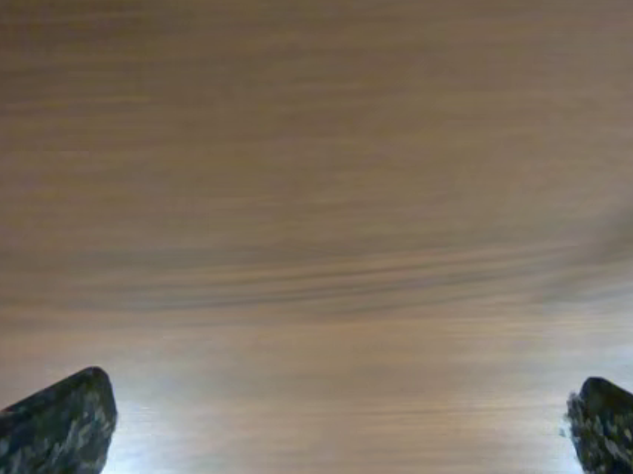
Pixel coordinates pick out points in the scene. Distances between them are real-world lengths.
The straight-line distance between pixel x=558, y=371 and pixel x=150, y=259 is 24.3 cm.
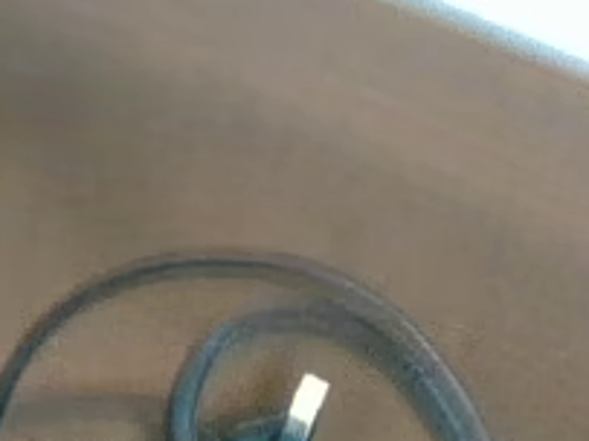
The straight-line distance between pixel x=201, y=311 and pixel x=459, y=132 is 20.2 cm.
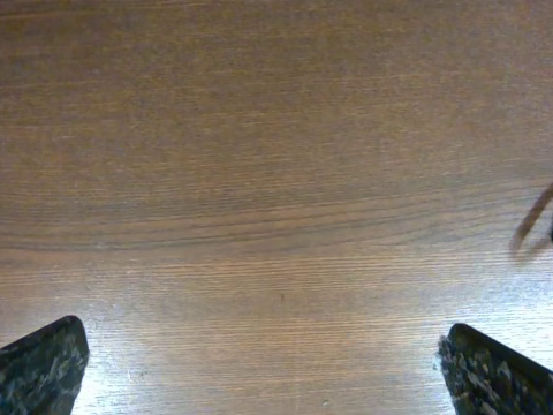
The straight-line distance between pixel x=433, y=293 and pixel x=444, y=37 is 18.0 cm.
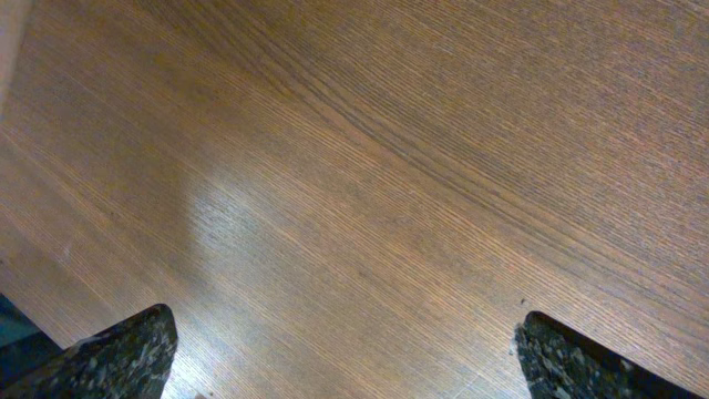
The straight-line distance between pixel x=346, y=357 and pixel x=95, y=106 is 35.1 cm.
